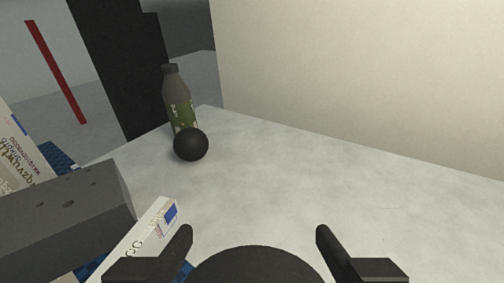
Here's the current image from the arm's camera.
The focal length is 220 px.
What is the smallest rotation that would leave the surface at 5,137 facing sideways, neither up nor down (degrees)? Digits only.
0

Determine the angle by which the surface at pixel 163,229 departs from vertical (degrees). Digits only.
0

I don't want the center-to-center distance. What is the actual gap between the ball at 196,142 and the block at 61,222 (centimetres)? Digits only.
9.3

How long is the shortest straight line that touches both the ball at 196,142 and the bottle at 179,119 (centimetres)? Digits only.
1.4

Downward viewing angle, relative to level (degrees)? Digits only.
33

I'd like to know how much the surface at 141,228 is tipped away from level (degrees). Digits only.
0

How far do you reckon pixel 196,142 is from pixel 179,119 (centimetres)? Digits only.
7.9

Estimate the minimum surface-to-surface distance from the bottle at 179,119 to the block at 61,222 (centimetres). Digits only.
13.4

